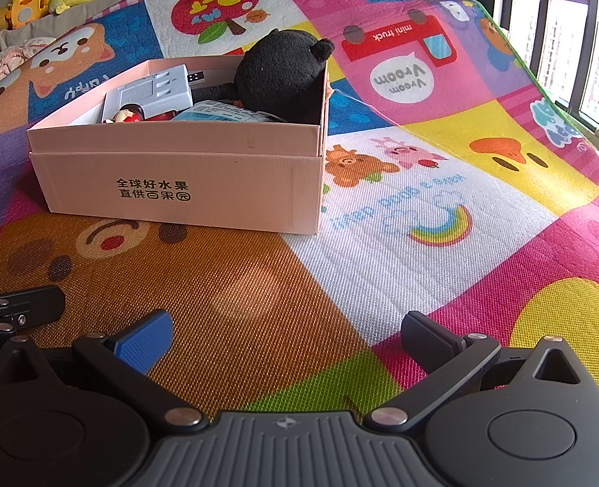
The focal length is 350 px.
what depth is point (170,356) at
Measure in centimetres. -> ~14.3 cm.
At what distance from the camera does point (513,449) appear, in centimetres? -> ~4.2 cm.
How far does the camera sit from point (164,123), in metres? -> ~0.168 m.
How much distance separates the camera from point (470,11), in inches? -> ~16.4 in.
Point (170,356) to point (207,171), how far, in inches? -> ~3.9 in.
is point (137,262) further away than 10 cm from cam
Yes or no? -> Yes.
